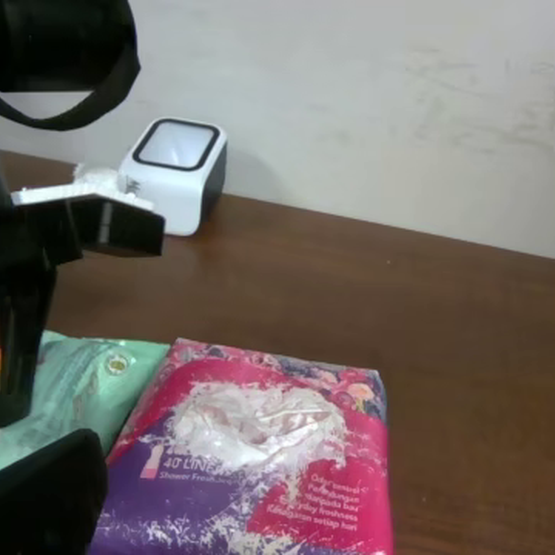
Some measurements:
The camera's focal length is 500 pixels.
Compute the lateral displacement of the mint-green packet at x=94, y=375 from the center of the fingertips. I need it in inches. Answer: left 5.7 in
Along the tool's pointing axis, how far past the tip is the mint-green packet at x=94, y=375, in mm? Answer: 159 mm
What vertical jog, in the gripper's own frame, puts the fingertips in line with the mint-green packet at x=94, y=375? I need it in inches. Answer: down 3.8 in
